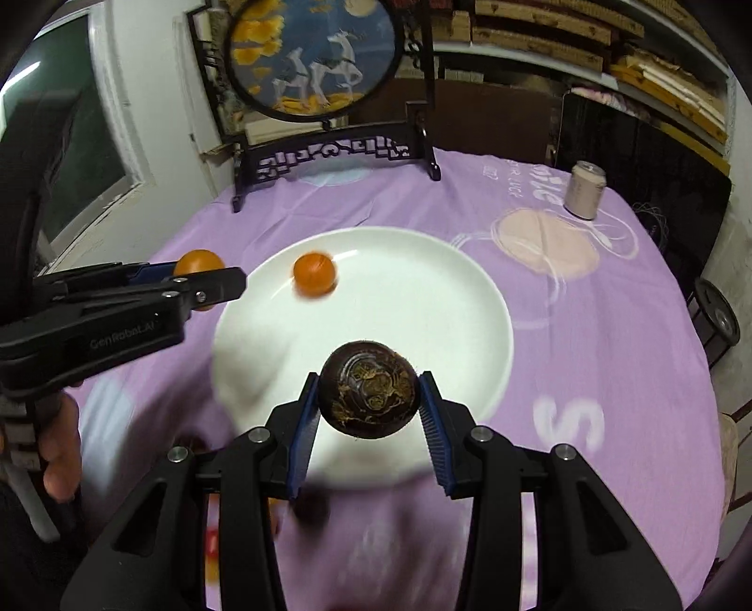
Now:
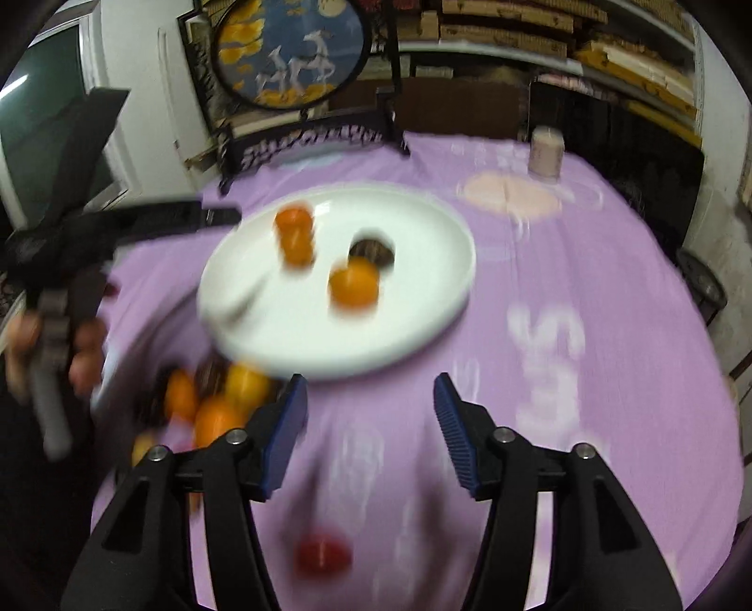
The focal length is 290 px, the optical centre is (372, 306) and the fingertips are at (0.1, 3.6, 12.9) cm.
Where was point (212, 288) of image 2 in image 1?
[227, 350]
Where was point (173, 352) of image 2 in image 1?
[190, 426]
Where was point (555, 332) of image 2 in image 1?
[577, 424]
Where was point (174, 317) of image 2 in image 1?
[189, 387]
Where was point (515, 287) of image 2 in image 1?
[547, 364]
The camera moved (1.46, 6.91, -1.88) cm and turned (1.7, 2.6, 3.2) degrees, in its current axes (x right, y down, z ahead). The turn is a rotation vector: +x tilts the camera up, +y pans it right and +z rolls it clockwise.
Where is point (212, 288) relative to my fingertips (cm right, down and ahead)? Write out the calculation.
Match in image 1: (227, 350)
Lens distortion: too large to triangulate
Depth ≈ 24.2 cm
Right of the camera ≈ -15.1 cm
Down from the camera ≈ -1.7 cm
Offset = (right, down, depth) − fingertips = (-15.1, -1.7, 24.2) − (0.1, 3.6, 12.9) = (-15.2, -5.3, 11.3) cm
Would the fingertips close on that exact spot? no
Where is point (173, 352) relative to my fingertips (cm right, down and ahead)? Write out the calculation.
Match in image 1: (190, 426)
Lens distortion: too large to triangulate
Depth ≈ 22.2 cm
Right of the camera ≈ -18.6 cm
Down from the camera ≈ 4.3 cm
Offset = (right, down, depth) − fingertips = (-18.6, 4.3, 22.2) − (0.1, 3.6, 12.9) = (-18.7, 0.7, 9.3) cm
Would the fingertips close on that exact spot? no
